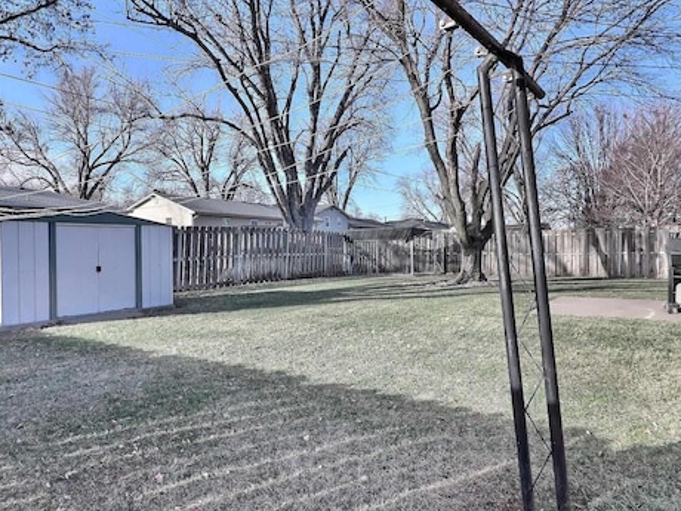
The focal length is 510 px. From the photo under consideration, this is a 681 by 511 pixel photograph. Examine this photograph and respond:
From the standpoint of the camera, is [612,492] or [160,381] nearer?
[612,492]

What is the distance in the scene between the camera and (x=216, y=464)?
2.66m

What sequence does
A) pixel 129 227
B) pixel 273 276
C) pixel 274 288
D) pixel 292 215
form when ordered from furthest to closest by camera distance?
pixel 292 215, pixel 273 276, pixel 274 288, pixel 129 227

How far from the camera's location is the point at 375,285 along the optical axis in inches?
547

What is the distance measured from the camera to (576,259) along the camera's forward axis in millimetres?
16845

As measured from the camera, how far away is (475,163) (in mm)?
13132

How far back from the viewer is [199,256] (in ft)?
43.4

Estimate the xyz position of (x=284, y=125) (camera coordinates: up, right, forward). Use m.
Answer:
(4.75, -2.05, 18.55)

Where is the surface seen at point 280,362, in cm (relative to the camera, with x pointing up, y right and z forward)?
(-105, -60, 497)

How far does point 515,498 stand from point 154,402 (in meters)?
2.53

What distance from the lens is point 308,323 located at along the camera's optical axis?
23.5 ft

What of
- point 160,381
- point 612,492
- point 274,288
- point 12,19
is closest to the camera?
point 612,492

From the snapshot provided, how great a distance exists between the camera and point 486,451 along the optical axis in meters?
2.92

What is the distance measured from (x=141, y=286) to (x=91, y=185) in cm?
2441

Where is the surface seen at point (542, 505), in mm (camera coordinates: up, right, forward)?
(-1126, 905, 2327)

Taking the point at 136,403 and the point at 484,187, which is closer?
the point at 136,403

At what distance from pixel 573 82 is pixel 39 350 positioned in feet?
38.6

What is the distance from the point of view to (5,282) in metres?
6.85

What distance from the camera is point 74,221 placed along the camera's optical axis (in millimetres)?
7667

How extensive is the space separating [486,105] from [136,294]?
780cm

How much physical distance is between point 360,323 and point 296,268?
9884 millimetres

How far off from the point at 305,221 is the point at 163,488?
1719cm

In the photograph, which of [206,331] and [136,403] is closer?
[136,403]
